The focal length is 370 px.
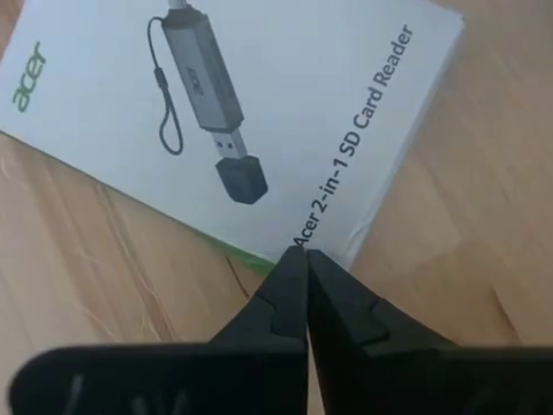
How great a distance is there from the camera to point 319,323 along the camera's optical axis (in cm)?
8.4

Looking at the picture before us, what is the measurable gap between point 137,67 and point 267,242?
2.22 inches

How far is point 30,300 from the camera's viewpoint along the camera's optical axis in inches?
4.35

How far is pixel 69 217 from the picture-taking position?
4.31 inches

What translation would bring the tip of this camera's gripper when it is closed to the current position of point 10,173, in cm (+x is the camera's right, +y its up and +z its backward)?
(-9.1, 2.8, -0.2)

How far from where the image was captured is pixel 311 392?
0.346ft

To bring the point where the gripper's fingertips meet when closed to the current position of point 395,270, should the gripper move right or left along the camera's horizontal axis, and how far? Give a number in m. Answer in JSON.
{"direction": "right", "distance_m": 0.021}

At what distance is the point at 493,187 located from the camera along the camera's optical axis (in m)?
0.100

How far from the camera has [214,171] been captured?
0.096 metres

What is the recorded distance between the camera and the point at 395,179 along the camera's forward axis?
0.334 feet

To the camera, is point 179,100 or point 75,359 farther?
point 179,100

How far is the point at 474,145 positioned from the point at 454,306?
0.044 meters

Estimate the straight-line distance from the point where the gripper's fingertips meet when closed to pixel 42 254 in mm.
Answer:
81

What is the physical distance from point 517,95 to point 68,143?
120mm

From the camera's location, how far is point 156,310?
4.23 inches

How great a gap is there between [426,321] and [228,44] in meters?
0.090

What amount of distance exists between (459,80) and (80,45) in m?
0.101

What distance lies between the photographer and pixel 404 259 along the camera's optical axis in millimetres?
102

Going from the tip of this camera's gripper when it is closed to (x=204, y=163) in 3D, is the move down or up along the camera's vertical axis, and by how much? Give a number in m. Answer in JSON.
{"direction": "up", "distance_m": 0.029}

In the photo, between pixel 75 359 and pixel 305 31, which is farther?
pixel 305 31

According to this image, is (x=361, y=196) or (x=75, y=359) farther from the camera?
(x=361, y=196)

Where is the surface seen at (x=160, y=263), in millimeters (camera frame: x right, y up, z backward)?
(-33, -16, -107)

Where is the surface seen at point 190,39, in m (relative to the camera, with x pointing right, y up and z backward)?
(-0.022, 0.042, -0.094)

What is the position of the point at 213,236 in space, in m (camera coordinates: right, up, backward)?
(-0.016, -0.008, -0.097)

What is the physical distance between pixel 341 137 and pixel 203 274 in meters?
0.053
